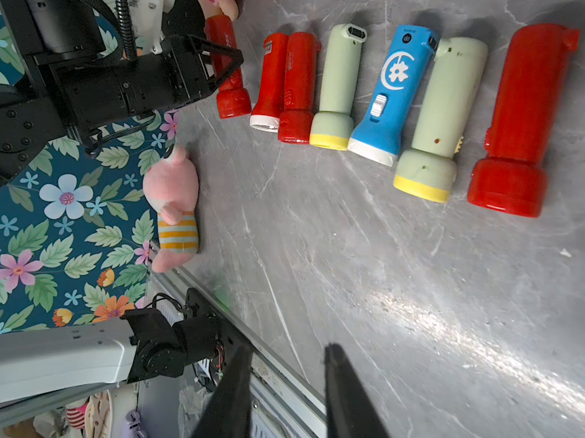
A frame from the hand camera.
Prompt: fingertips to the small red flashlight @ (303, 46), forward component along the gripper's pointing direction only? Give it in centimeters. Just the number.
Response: 33.4

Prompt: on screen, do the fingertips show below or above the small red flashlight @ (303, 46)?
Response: below

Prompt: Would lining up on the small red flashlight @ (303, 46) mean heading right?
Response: yes

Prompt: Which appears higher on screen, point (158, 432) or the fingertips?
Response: the fingertips

